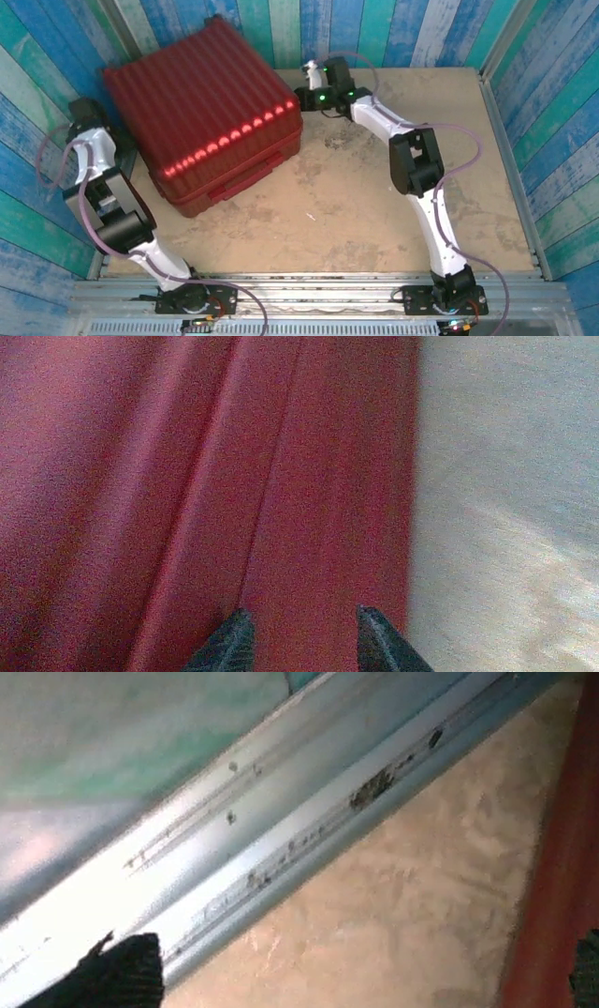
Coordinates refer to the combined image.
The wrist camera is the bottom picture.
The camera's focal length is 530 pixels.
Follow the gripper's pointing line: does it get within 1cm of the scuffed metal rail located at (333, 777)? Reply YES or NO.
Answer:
NO
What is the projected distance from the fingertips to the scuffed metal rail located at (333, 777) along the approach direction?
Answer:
0.124m
